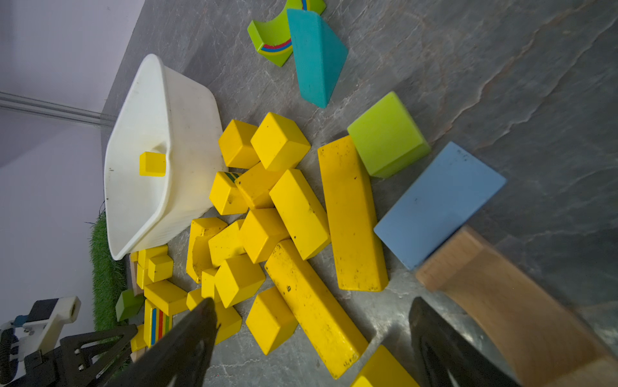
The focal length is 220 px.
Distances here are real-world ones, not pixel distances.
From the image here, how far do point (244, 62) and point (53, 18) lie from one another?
0.544 meters

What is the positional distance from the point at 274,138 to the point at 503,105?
133mm

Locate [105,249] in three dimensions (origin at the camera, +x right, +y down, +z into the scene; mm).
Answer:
(-462, 128, 488)

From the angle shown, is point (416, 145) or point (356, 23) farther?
point (356, 23)

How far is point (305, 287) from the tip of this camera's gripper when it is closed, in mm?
67

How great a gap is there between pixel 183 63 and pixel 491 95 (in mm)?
378

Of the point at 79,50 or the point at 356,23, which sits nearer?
the point at 356,23

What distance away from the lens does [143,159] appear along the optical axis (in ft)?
1.022

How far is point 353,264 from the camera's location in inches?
5.37

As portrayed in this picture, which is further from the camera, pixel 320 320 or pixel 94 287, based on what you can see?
pixel 94 287

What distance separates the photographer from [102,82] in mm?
594

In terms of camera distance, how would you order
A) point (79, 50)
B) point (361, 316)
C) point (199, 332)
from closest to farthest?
point (199, 332) < point (361, 316) < point (79, 50)

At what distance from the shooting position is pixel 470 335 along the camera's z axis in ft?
0.368

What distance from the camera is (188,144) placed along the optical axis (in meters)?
0.198

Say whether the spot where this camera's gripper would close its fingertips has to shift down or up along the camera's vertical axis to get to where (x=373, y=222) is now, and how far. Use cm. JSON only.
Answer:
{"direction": "up", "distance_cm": 3.1}

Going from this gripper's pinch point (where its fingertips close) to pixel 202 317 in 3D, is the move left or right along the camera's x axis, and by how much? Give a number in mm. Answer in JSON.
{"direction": "left", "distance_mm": 44}

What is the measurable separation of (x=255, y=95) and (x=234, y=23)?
96 millimetres

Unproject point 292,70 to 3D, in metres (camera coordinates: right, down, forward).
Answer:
(-0.016, -0.097, 0.192)

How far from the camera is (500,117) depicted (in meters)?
0.107

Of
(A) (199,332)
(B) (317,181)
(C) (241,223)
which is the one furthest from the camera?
(C) (241,223)

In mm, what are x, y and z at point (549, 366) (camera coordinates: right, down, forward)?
(88, 61, 80)

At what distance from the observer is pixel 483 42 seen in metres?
0.112

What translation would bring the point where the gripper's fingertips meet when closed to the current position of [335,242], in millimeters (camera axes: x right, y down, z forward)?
(16, -17, 49)

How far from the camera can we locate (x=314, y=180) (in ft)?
0.575

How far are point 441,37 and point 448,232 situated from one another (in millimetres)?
101

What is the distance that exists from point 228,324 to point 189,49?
0.342 m

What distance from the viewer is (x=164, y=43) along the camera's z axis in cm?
37.3
